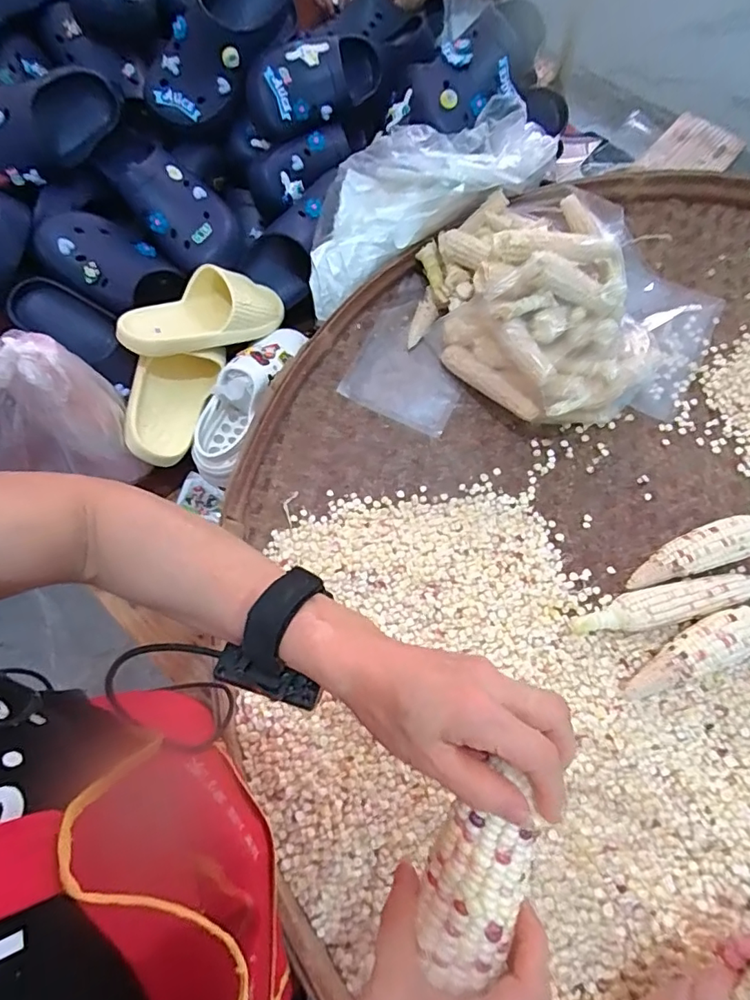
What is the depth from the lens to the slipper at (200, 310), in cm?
69.0
